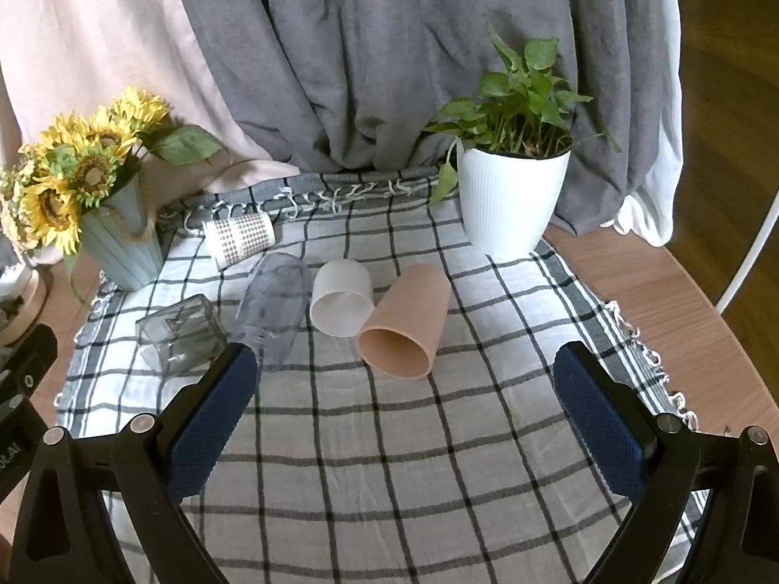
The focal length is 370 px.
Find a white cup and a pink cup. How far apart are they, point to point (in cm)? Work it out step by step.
White cup: at (341, 306), depth ~ 36.9 cm
Pink cup: at (394, 346), depth ~ 36.2 cm
Difference across the image ~ 6.8 cm
Depth difference = 36.9 - 36.2 = 0.7 cm
Distance = sqrt(difference across the image**2 + depth difference**2) = sqrt(6.8**2 + 0.7**2) = 6.8 cm
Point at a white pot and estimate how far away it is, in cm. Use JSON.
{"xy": [507, 195], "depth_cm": 40.7}
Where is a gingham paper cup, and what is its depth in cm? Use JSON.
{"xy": [235, 238], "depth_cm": 46.2}
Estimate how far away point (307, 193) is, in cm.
57.0
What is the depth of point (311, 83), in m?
0.482
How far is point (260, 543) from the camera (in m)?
0.214
